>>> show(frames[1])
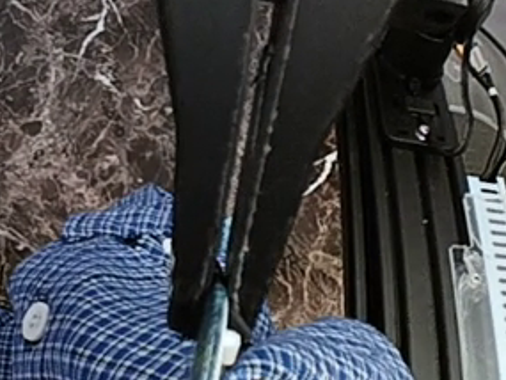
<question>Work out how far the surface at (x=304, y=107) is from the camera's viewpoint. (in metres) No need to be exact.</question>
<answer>Looks like 0.09 meters.</answer>
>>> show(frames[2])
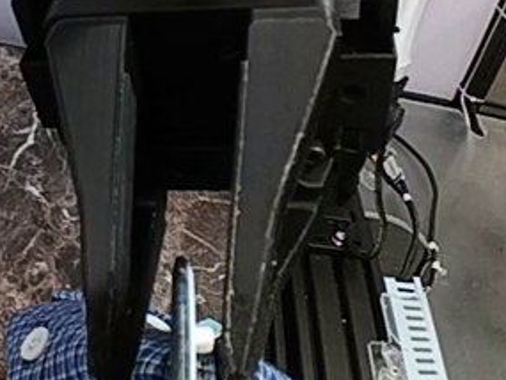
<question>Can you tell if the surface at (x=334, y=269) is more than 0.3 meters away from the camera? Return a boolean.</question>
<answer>true</answer>
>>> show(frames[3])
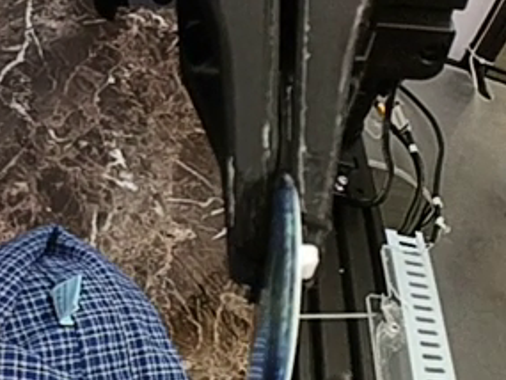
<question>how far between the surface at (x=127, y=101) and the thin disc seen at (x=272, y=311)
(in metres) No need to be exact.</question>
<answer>Best guess: 0.46 meters.</answer>
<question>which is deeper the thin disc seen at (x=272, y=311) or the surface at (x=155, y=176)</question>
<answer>The surface at (x=155, y=176), by depth.</answer>
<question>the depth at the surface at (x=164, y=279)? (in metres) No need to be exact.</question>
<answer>The camera is 0.40 meters from the surface at (x=164, y=279).</answer>
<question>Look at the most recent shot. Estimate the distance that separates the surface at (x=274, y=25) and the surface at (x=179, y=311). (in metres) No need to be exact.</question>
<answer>It's about 0.32 meters.</answer>
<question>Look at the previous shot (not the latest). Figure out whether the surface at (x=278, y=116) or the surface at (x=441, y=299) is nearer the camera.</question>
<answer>Looks like the surface at (x=278, y=116).</answer>
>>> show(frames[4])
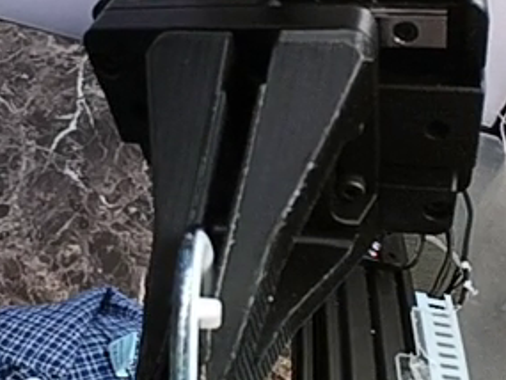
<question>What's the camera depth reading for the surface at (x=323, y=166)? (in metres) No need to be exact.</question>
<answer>About 0.12 meters.</answer>
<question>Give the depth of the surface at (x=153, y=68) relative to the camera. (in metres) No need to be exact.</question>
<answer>Around 0.13 meters.</answer>
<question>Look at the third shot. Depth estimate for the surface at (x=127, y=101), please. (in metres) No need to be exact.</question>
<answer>Estimated at 0.51 meters.</answer>
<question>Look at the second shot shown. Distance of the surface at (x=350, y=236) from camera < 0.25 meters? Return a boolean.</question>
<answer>false</answer>
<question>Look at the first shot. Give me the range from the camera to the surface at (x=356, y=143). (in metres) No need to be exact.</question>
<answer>Around 0.52 meters.</answer>
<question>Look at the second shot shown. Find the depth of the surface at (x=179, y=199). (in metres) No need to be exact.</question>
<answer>It's about 0.55 meters away.</answer>
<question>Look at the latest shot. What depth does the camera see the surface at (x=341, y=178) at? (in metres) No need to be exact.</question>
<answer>Approximately 0.15 meters.</answer>
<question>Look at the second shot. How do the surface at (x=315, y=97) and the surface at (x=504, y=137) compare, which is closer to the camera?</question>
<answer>It looks like the surface at (x=315, y=97) is nearer.</answer>
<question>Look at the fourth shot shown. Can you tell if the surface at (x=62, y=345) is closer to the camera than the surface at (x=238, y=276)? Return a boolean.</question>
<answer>false</answer>
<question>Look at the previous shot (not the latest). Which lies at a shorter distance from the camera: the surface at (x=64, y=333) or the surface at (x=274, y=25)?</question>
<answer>The surface at (x=274, y=25) is nearer the lens.</answer>
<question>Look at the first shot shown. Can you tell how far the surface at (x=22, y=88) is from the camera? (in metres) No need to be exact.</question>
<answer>I'd estimate 0.47 meters.</answer>
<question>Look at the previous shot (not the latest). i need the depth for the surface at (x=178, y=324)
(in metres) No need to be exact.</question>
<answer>It's about 0.38 meters away.</answer>
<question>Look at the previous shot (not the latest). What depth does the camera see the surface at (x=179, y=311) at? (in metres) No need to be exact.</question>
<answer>Approximately 0.39 meters.</answer>
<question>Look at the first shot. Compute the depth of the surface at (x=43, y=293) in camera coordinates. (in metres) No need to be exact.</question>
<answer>Maybe 0.19 meters.</answer>
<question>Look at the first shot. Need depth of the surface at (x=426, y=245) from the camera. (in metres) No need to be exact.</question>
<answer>That's 0.46 meters.</answer>
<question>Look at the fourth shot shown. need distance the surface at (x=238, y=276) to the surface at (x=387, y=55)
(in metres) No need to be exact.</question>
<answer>0.07 meters or so.</answer>
